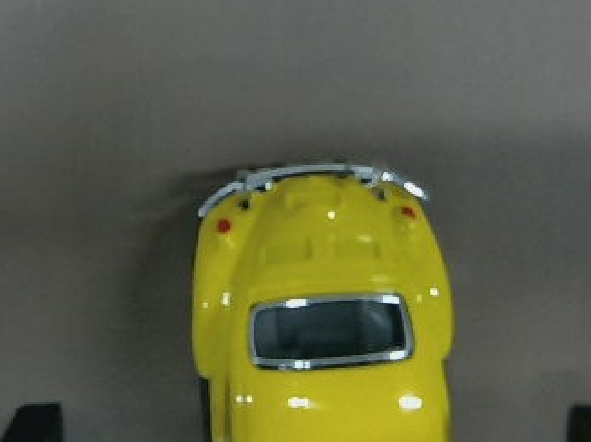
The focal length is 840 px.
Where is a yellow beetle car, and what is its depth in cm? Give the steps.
Location: (323, 317)
Endpoints: (194, 360), (445, 360)
Size in the image = 445 - 194 = 251 px
True size: about 4.2 cm
Depth = focal length * true size / size in the image = 840 * 4.2 / 251 = 14.1 cm
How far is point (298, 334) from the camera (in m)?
0.14
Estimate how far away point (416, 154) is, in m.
0.17
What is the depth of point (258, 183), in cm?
15.5
